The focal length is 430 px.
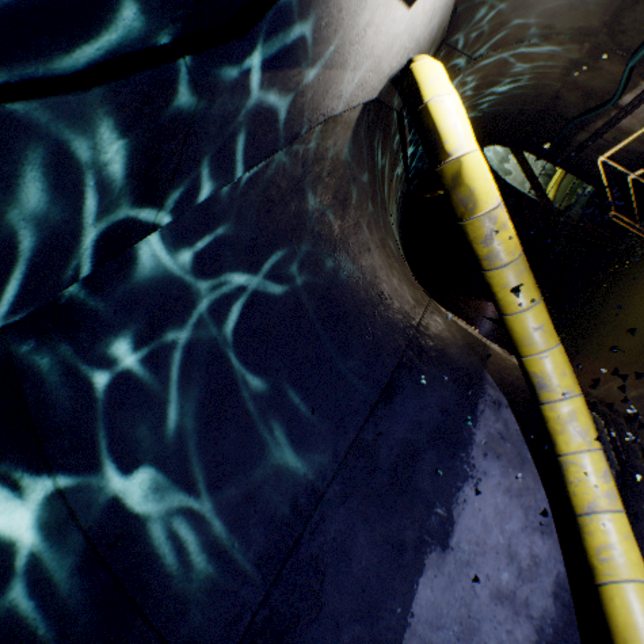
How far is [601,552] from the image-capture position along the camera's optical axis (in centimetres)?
322

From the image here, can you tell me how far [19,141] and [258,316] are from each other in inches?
81.2

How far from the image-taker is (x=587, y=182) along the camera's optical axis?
10.1 m

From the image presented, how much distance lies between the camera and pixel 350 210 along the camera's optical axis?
4.22 m

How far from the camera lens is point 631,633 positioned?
290 cm

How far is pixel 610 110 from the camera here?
6929mm

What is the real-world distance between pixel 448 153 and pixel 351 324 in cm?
171

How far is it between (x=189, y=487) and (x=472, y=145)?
3254mm

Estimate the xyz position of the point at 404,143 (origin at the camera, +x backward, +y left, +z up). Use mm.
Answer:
(-6254, -1258, 2700)

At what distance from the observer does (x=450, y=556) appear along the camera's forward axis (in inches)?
136

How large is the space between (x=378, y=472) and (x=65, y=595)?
2.15 meters

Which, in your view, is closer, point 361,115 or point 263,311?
point 263,311

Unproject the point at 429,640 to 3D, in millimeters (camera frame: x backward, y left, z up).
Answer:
(-3099, -758, -2187)

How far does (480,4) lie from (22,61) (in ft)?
17.4

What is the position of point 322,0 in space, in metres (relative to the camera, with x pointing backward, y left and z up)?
(-2.24, -0.01, 1.75)

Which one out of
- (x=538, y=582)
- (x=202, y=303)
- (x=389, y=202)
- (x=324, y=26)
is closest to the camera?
(x=324, y=26)

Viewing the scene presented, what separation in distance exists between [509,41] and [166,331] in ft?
20.6

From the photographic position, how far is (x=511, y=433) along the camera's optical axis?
418cm

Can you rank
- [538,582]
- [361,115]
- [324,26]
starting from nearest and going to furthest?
[324,26]
[538,582]
[361,115]

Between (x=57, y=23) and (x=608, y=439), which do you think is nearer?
(x=57, y=23)

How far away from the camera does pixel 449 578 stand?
3364mm

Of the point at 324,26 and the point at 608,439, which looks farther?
the point at 608,439

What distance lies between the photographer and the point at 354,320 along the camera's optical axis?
13.3 ft
